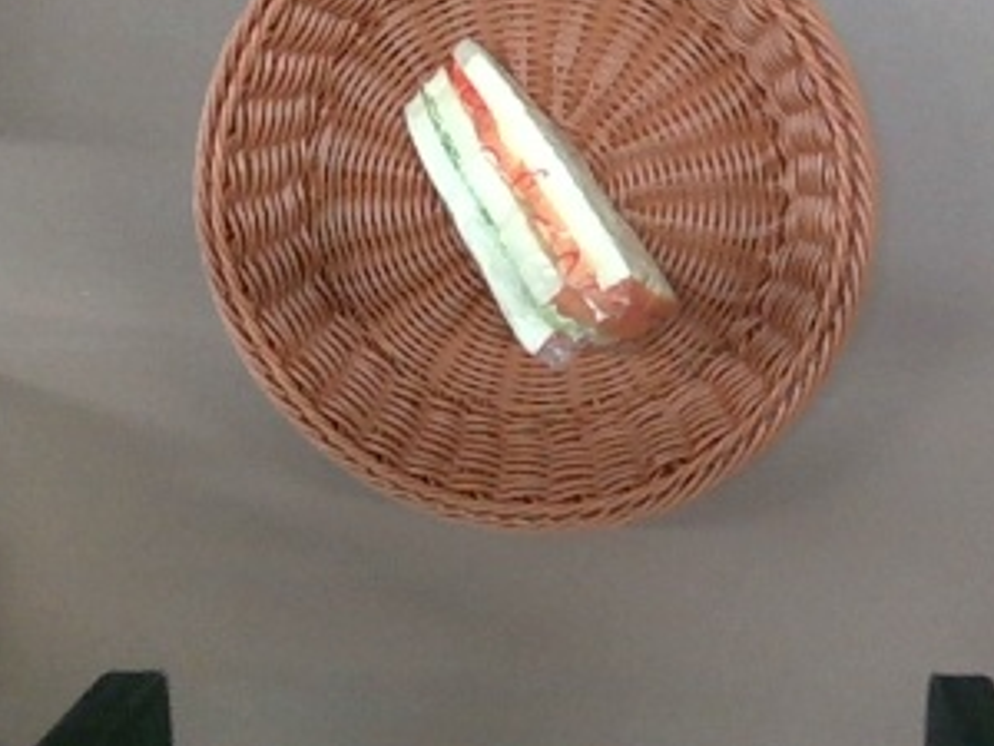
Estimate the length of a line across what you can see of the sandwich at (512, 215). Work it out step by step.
True size: about 5.7 cm
Edge pixels: (468, 247), (585, 165)
Size in the image = sqrt((585 - 468)^2 + (247 - 165)^2) = 143 px
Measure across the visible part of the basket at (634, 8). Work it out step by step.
True size: about 29.0 cm
Edge pixels: (197, 190), (873, 190)
Size in the image = 873 - 197 = 676 px
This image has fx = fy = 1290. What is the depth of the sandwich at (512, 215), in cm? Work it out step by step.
Depth = focal length * true size / size in the image = 1290 * 5.7 / 143 = 51.4 cm
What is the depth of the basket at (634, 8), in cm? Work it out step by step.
Depth = focal length * true size / size in the image = 1290 * 29.0 / 676 = 55.3 cm
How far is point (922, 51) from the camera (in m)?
0.58
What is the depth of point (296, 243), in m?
0.59
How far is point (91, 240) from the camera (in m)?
0.62
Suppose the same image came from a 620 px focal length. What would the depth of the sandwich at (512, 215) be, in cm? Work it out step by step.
Depth = focal length * true size / size in the image = 620 * 5.7 / 143 = 24.7 cm
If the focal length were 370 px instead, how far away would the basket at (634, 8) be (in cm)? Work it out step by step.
Depth = focal length * true size / size in the image = 370 * 29.0 / 676 = 15.9 cm
